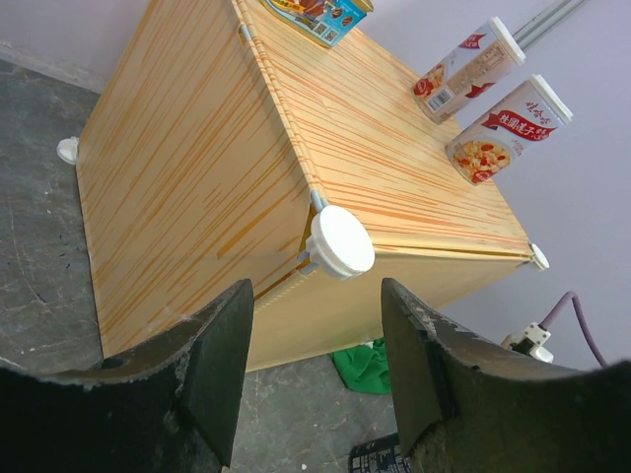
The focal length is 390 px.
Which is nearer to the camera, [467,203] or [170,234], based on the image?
[170,234]

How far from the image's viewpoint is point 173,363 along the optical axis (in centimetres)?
7.2

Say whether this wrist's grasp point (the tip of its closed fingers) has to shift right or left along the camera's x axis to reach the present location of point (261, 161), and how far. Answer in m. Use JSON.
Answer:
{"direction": "left", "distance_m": 0.032}

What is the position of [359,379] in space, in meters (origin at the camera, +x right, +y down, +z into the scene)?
(0.058, 0.223, 0.594)

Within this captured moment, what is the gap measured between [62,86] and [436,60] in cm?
65.4

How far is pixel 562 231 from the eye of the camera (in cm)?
74.4

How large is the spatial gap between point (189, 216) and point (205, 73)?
0.102 metres

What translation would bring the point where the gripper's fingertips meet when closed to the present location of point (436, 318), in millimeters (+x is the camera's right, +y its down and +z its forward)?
(33, 3, -48)

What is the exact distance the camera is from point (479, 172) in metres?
0.455

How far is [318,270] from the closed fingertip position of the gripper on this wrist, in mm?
52

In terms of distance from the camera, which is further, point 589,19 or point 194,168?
point 589,19

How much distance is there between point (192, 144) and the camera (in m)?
0.277

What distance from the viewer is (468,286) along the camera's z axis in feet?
1.543

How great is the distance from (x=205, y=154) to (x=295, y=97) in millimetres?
74

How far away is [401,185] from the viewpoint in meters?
0.296

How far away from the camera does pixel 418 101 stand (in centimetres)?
49.9

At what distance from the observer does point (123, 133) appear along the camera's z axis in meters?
0.368

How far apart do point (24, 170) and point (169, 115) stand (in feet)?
0.755

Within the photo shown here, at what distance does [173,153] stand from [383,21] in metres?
0.501

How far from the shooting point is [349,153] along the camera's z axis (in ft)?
0.845

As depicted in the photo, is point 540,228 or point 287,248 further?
point 540,228

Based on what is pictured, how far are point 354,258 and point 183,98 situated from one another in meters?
0.201

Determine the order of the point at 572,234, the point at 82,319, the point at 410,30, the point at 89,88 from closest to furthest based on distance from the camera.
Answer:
1. the point at 82,319
2. the point at 89,88
3. the point at 410,30
4. the point at 572,234

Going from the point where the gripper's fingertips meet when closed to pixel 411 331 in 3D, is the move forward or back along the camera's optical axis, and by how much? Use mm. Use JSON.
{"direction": "back", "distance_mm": 52}

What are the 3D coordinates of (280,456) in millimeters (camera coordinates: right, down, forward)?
(-48, 259, 447)

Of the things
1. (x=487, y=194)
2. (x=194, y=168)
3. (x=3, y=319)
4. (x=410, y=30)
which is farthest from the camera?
(x=410, y=30)

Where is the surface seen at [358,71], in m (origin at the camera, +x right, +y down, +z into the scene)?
(0.037, -0.165, 0.385)
